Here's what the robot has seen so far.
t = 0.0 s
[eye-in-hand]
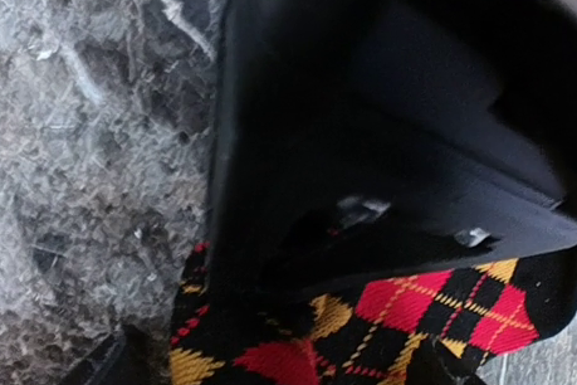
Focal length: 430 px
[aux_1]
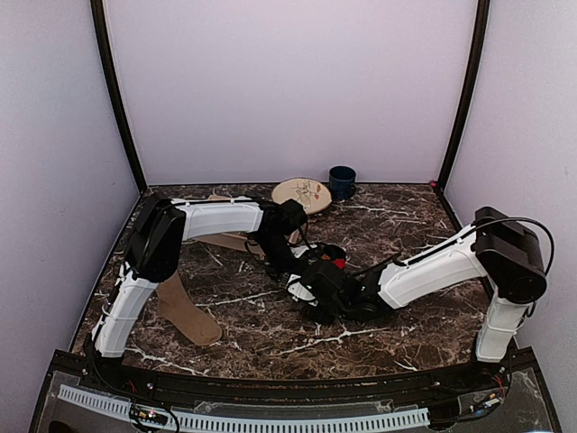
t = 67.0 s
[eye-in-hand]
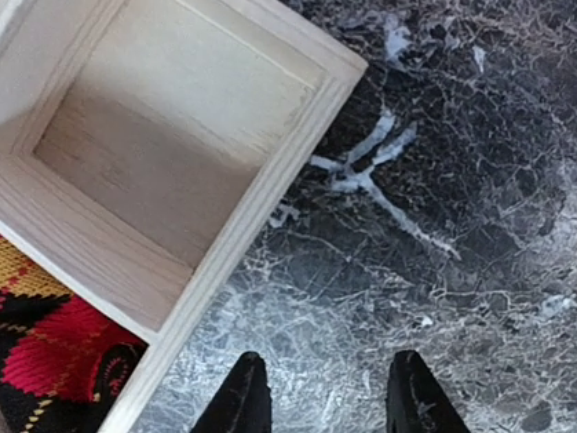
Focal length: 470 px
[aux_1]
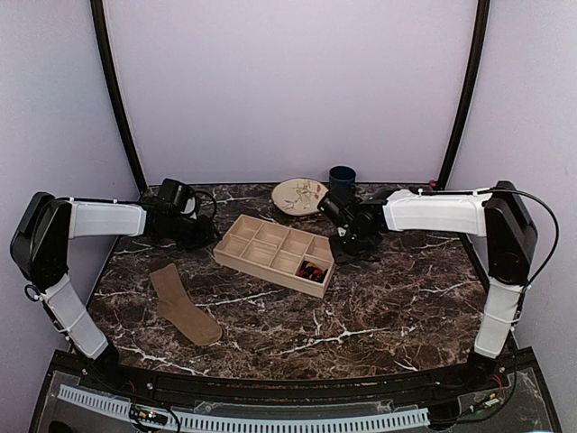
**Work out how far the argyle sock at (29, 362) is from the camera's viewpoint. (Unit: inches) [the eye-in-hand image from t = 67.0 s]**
Depth: 4.1 in.

